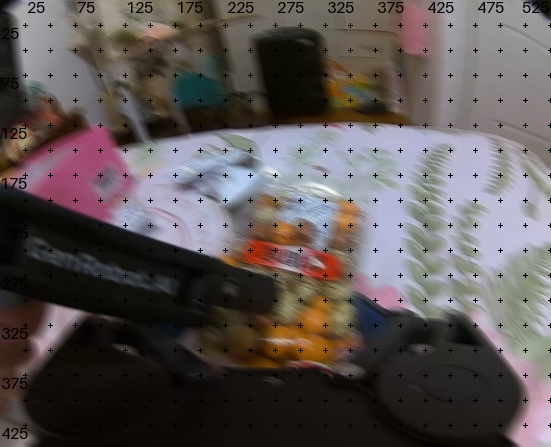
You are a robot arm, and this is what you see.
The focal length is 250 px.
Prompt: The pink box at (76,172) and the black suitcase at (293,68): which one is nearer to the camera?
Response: That's the pink box.

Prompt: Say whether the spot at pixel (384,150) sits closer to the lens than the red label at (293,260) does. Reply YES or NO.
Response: NO.

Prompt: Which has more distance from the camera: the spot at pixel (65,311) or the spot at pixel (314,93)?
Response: The spot at pixel (314,93) is further away.

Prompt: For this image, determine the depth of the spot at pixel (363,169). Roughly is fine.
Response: 0.25 metres, roughly.

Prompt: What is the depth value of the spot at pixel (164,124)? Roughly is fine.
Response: 1.44 metres, roughly.

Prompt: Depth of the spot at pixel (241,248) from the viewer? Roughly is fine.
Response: Around 0.15 metres.

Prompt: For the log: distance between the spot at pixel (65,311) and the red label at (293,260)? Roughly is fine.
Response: 0.25 metres

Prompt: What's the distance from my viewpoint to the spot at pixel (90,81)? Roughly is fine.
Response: Somewhere near 1.21 metres.

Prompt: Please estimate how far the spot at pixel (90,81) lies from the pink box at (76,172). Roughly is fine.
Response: It's about 1.78 metres.

